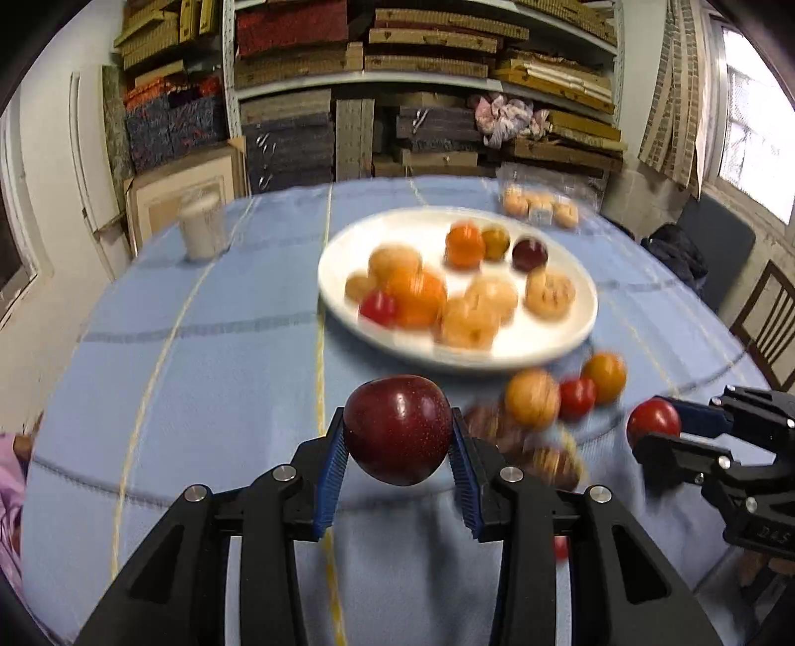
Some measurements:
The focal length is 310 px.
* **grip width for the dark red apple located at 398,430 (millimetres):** 38
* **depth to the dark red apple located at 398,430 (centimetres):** 9
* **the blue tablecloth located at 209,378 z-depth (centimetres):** 21
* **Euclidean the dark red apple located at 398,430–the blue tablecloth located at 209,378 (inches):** 7
